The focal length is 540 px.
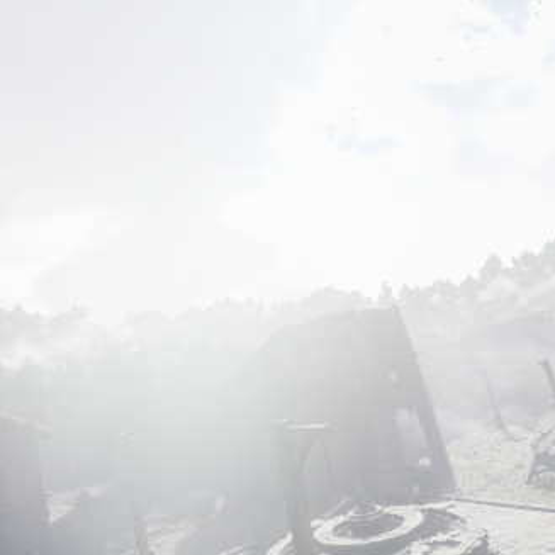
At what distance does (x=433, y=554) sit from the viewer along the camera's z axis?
13990 mm

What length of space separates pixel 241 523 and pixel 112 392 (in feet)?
46.2

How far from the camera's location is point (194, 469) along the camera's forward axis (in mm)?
45203

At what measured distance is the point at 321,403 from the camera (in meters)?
32.3

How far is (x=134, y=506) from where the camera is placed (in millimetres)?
17941

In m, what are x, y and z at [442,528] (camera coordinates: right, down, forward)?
(4.72, 7.15, 16.66)

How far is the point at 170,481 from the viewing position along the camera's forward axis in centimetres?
4551

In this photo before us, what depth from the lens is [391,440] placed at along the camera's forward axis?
1232 inches

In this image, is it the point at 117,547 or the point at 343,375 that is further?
the point at 343,375

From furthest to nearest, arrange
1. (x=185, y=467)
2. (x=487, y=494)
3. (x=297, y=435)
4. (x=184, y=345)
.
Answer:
1. (x=185, y=467)
2. (x=184, y=345)
3. (x=487, y=494)
4. (x=297, y=435)

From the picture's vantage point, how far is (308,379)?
99.8 feet

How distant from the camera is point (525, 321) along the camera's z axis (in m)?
75.1

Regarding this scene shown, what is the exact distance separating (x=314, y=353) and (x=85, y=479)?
1335 inches

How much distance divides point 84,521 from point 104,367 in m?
9.52

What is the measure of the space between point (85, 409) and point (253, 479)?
12389 mm

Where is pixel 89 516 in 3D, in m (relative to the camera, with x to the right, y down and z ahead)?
(-12.08, 15.12, 36.54)

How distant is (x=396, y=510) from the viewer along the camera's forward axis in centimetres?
1725

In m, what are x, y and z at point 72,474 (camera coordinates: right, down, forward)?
(-20.32, 19.19, 55.89)

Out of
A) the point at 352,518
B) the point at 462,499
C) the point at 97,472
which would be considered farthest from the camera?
the point at 97,472

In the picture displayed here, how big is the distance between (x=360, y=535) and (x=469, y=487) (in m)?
14.1

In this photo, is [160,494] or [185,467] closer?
[160,494]

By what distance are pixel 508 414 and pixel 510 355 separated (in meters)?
7.44

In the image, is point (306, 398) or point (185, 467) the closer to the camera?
point (306, 398)
